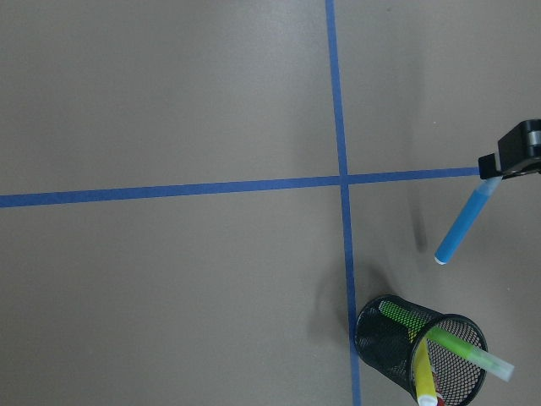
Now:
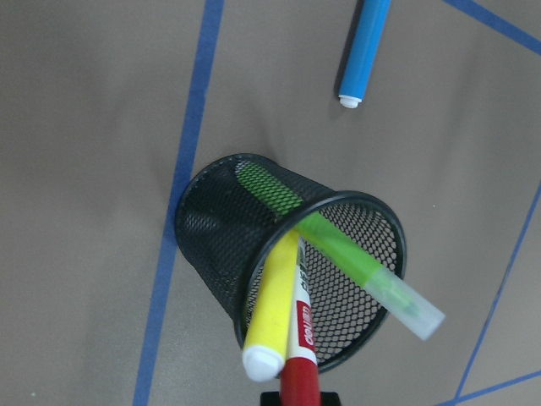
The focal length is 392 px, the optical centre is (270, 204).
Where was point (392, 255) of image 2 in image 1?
[478, 338]
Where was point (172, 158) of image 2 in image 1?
[346, 310]
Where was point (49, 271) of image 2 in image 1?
[304, 383]
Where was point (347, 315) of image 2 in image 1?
[464, 376]
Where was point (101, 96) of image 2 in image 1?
[310, 292]
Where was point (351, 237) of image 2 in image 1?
[453, 331]
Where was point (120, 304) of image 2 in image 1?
[337, 394]
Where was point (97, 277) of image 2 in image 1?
[324, 381]
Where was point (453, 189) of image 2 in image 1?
[519, 273]
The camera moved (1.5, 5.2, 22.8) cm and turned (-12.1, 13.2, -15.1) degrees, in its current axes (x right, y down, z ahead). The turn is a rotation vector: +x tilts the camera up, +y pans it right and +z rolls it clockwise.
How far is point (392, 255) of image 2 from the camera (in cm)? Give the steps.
Match in image 1: (478, 338)
Lens distortion: small
Without the rotation = (478, 338) rotated by (12.1, -13.2, 15.1) degrees = (341, 276)
Shift in x = 341 - 392 = -51 px
Pixels from centre = 341 - 270 = 71 px
Depth = (focal length * move right - pixels from centre * move ahead) / shift = (392 * 1.5 - 71 * 22.8) / (-51) = (588 - 1618.8) / (-51) = -1030.8 / (-51) = 20.2 cm
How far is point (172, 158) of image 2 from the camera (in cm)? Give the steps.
Match in image 1: (346, 310)
Lens distortion: small
Without the rotation = (346, 310) rotated by (12.1, -13.2, 15.1) degrees = (236, 228)
Shift in y = 228 - 158 = 70 px
Pixels from centre = 228 - 204 = 24 px
Depth = (focal length * move down - pixels from centre * move ahead) / shift = (392 * 5.2 - 24 * 22.8) / 70 = (2038.4 - 547.2) / 70 = 1491.2 / 70 = 21.3 cm
